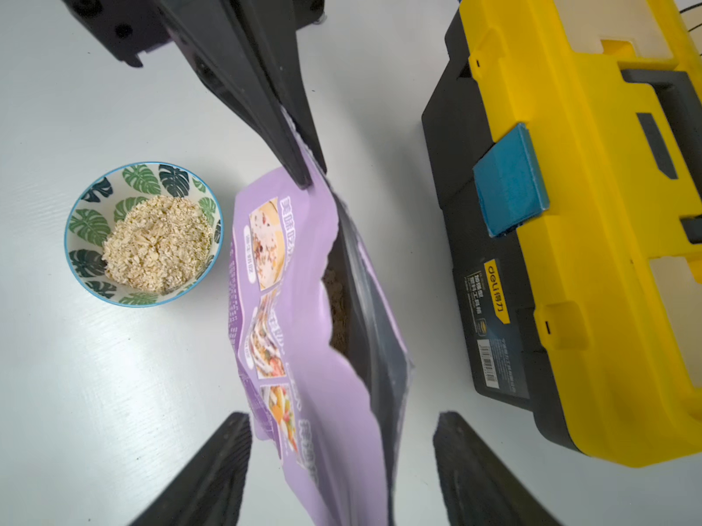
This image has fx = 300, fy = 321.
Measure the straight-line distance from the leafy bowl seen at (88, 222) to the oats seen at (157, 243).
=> 5.7 cm
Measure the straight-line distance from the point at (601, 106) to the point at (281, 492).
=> 38.1 cm
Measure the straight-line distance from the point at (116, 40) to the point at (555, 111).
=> 24.8 cm
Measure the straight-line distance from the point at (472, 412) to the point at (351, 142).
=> 32.1 cm
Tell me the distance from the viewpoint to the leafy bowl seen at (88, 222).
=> 24.8 cm
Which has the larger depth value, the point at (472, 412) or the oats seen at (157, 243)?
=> the point at (472, 412)
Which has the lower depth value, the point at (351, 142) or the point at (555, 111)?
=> the point at (555, 111)
